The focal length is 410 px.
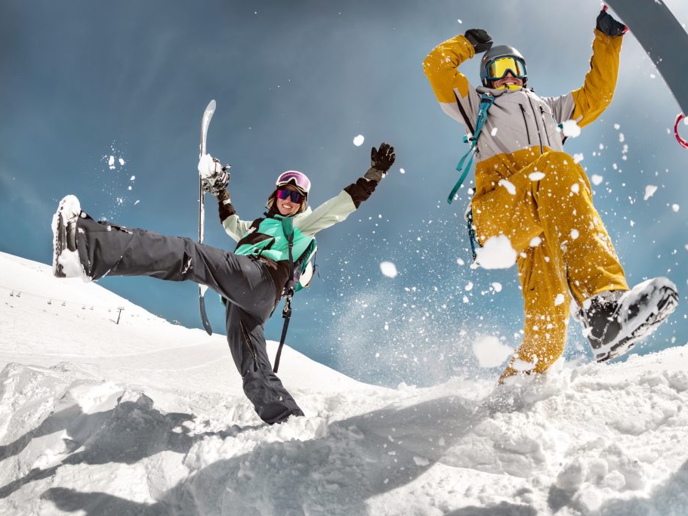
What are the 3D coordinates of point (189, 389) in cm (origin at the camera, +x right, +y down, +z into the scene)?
(-180, 152, 475)

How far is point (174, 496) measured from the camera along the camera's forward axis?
1816 mm

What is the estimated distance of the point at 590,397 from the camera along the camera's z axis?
236 centimetres

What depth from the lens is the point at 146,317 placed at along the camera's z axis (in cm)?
2263

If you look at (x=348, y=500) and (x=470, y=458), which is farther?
(x=470, y=458)

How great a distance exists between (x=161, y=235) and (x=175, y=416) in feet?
4.26

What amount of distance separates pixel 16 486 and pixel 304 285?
2.19m

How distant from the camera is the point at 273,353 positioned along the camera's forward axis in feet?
34.6

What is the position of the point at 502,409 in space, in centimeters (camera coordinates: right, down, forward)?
(90, 87, 232)

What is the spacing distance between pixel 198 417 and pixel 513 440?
1903 millimetres

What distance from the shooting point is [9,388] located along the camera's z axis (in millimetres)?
2887

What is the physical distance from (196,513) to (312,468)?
0.50 metres

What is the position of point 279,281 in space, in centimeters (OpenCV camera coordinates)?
(-43, 16, 272)

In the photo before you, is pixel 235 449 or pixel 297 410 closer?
pixel 235 449

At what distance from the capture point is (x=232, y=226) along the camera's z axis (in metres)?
4.22

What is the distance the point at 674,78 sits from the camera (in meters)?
2.20

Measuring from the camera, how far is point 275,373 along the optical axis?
3.05 metres

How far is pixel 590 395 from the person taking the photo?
2388 millimetres

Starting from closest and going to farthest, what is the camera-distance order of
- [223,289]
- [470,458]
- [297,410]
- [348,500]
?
[348,500] < [470,458] < [223,289] < [297,410]

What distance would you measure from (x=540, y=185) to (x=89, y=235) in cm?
232

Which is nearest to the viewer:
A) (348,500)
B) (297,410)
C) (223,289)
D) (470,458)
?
(348,500)

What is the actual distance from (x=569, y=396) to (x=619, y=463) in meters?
1.00

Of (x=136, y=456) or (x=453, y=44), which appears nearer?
(x=136, y=456)
